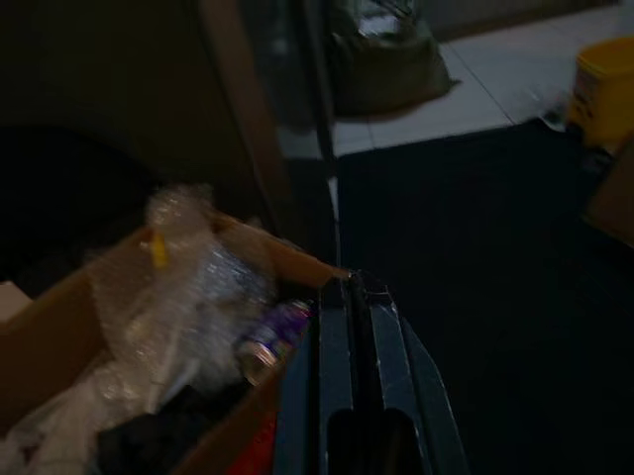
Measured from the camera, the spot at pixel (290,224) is 0.79 metres away.
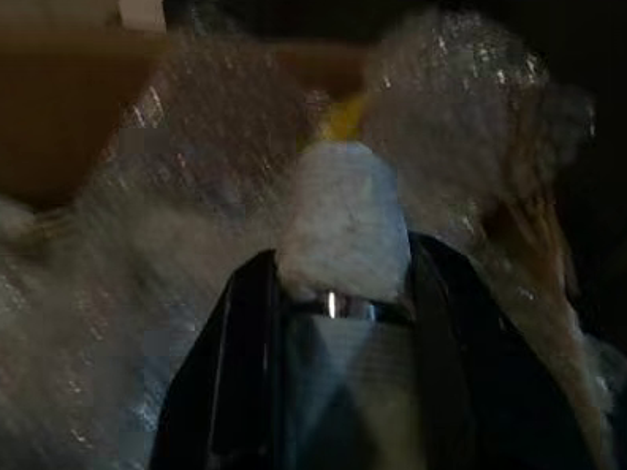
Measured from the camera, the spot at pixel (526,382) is 0.08 metres away.
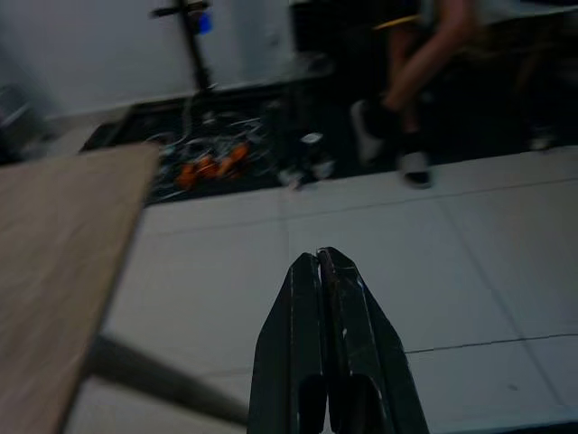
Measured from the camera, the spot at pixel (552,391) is 0.80 metres away.
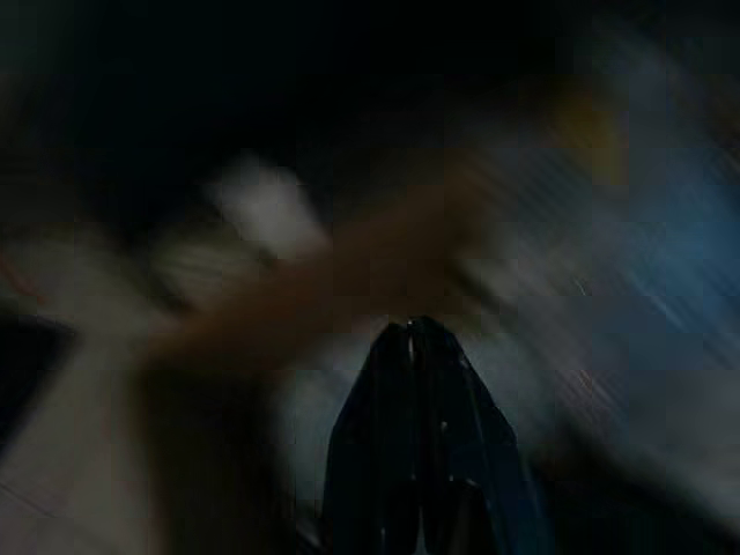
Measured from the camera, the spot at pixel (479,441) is 0.07 metres away.
